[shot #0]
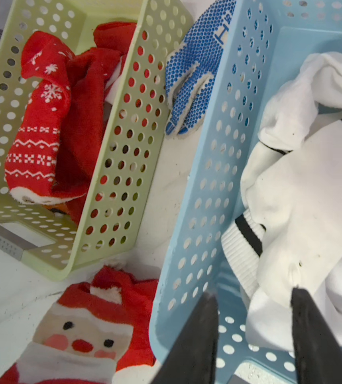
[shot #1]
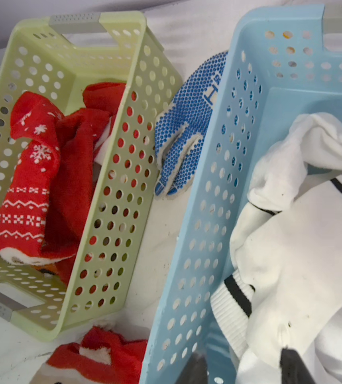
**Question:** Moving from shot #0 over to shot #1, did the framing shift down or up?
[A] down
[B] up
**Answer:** [B] up

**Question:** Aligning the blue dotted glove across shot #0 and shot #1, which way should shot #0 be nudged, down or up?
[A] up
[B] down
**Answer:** [B] down

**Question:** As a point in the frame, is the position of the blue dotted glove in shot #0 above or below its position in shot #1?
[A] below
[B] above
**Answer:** [B] above

